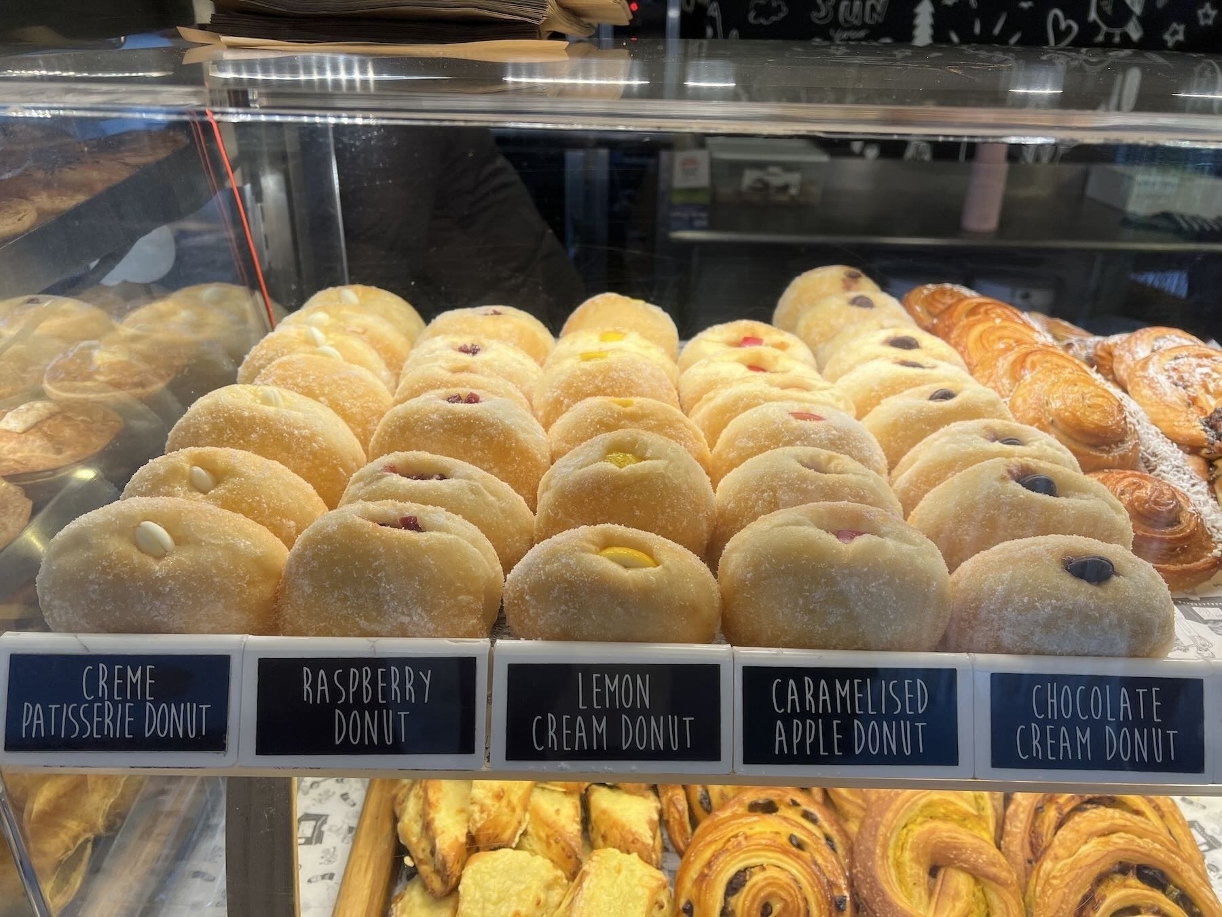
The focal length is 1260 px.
the black label sign near (849, 716) len - 0.081 m
true length of the sugar-coated donut near (161, 570) - 0.094 m
the black label sign near (849, 716) depth (from camera) - 0.467 m
